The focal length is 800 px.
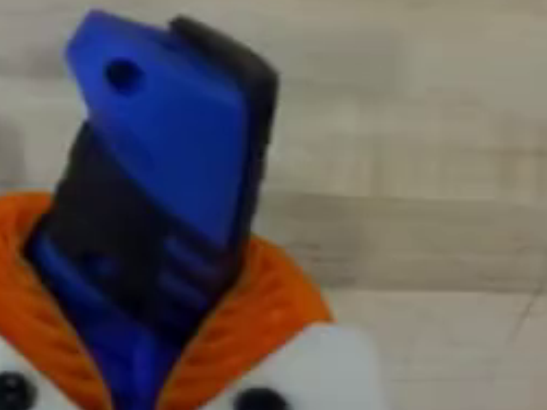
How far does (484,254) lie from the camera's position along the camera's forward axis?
0.434 metres

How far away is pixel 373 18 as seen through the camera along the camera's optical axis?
40.7 cm

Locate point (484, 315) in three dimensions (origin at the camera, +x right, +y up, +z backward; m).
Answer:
(0.105, -0.056, -0.435)

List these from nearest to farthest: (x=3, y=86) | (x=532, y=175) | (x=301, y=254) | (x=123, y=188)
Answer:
(x=123, y=188), (x=3, y=86), (x=301, y=254), (x=532, y=175)

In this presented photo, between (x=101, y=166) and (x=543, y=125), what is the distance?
1.053 ft

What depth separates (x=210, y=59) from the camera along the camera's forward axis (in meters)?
0.174

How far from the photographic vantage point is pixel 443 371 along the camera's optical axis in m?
0.429

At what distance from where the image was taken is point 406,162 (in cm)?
41.7

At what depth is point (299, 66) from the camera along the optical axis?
39.6 centimetres

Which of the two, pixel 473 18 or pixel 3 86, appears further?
pixel 473 18

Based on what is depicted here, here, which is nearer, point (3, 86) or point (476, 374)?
point (3, 86)

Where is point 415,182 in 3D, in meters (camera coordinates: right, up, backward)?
(0.069, 0.012, -0.419)

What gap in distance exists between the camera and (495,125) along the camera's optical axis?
432 mm

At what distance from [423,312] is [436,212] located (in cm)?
5.1

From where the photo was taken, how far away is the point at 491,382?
43.8 centimetres

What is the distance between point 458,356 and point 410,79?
0.142 metres

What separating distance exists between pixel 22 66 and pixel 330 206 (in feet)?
0.536

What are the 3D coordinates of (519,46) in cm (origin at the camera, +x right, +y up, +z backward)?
(12.2, 8.0, -43.4)

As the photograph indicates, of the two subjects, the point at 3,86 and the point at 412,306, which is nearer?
the point at 3,86

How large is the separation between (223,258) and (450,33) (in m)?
0.282

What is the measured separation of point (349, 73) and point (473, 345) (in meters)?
0.153

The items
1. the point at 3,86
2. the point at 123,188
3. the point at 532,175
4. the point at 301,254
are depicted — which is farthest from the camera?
the point at 532,175

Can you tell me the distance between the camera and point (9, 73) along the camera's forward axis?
13.75 inches
